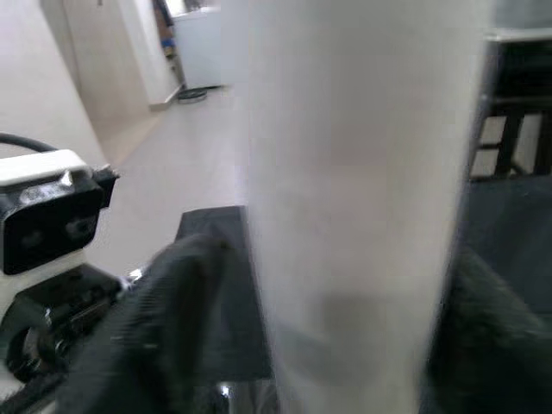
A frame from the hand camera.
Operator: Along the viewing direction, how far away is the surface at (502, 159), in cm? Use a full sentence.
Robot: In camera coordinates, the surface at (502, 159) has a depth of 87.0 centimeters.
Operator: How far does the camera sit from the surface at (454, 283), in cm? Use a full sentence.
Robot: Along the camera's viewing axis, the surface at (454, 283) is 6.7 centimeters out.
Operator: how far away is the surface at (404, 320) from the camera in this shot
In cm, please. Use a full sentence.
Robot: The z-distance from the camera to the surface at (404, 320) is 6.3 centimeters.
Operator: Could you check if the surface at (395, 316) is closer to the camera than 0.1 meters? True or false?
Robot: true
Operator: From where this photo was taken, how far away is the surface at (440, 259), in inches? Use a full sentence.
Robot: The depth of the surface at (440, 259) is 2.4 inches.
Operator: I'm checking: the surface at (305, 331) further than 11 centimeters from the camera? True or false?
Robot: false
